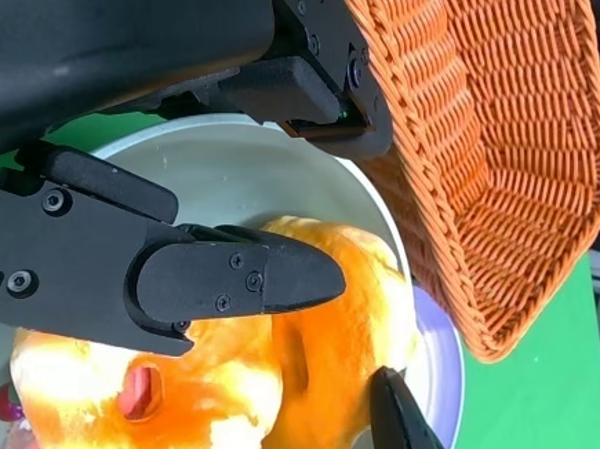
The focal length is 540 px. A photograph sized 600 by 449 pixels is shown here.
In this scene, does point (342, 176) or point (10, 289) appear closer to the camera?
point (10, 289)

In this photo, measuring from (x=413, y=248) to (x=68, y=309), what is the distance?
25.3 centimetres

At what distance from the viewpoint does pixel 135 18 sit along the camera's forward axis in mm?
76

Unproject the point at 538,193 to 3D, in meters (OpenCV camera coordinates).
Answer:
(0.182, -0.024, 0.415)

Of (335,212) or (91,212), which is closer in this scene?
(91,212)

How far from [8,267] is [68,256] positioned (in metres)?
0.010

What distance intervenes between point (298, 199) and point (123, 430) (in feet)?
0.385

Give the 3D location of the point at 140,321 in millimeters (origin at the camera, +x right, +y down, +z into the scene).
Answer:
(-33, 20, 111)

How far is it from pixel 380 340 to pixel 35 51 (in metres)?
0.154

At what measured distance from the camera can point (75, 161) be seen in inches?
3.95

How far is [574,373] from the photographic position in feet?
1.943

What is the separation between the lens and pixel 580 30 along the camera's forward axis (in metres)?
0.350

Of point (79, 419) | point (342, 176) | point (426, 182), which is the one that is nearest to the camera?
point (79, 419)

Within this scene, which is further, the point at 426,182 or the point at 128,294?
the point at 426,182

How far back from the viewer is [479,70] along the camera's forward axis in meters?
0.393

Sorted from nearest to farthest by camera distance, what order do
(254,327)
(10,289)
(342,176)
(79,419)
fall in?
(10,289), (79,419), (254,327), (342,176)

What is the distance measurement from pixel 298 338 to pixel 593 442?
2.002 ft

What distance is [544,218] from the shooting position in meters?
0.406

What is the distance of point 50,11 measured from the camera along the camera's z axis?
6.7 centimetres

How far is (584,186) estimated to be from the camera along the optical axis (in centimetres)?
40.1

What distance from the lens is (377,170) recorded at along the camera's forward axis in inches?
12.15

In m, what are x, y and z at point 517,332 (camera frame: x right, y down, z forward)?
(0.137, 0.068, 0.346)

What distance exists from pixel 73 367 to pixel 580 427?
0.635m
